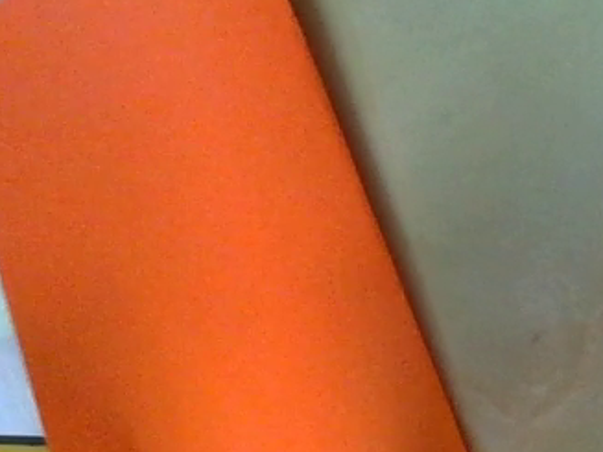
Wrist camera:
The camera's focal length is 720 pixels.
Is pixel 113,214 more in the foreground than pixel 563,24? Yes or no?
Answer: no
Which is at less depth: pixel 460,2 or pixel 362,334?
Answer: pixel 460,2
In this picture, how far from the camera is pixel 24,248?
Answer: around 140 mm
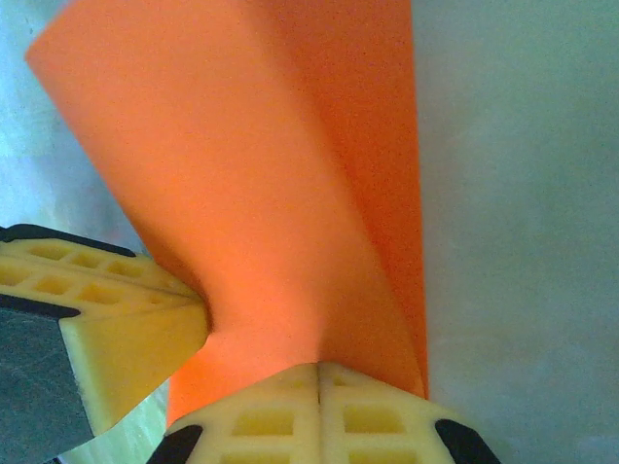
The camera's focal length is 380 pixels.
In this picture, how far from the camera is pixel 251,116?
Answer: around 84 mm
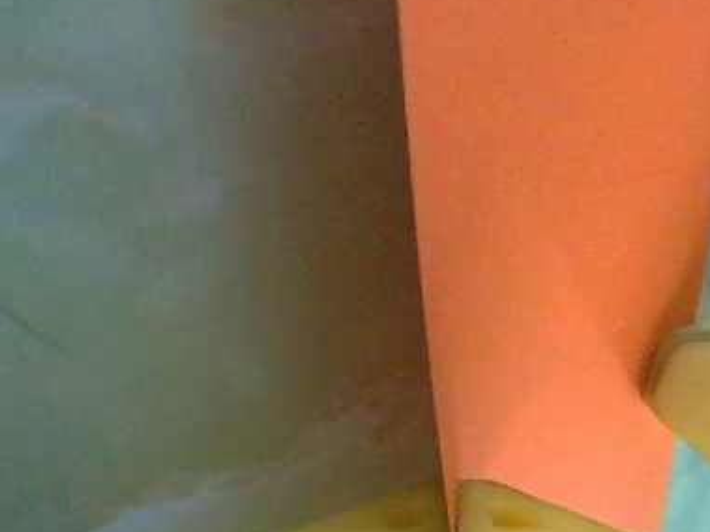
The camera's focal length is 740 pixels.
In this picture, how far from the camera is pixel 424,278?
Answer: around 93 mm
